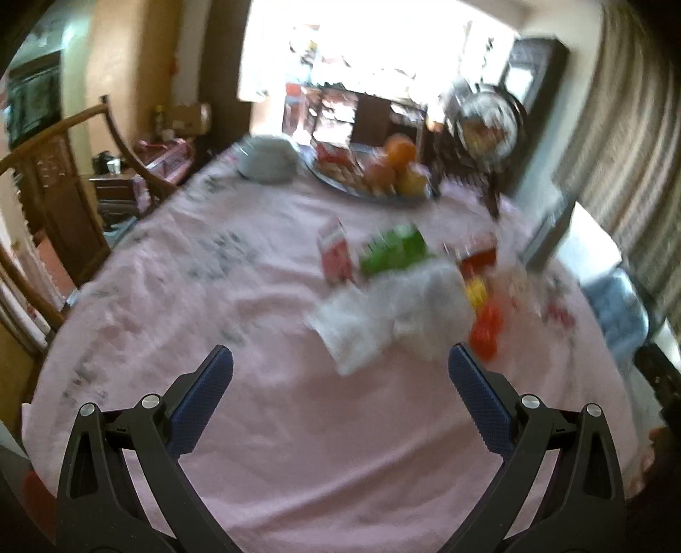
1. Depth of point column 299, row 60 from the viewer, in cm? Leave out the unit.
345.6
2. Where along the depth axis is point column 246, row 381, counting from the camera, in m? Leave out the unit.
0.218
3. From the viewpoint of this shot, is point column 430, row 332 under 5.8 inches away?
no
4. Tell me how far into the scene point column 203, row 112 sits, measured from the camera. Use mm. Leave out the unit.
1636
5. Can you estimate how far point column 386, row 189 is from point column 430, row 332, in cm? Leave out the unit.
37.1
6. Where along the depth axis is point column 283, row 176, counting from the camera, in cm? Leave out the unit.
50.6
